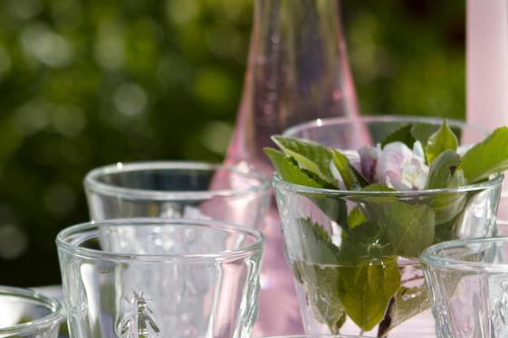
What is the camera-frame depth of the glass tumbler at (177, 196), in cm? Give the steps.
Edges: (84, 186), (271, 198)
Actual size across the line of sight ≈ 8.7 cm
Size in the image = √((271 - 84)² + (198 - 186)²) = 187 px
Focal length ≈ 3380 px
Depth = focal length · actual size / size in the image = 3380 · 8.7 / 187 = 157.3 cm
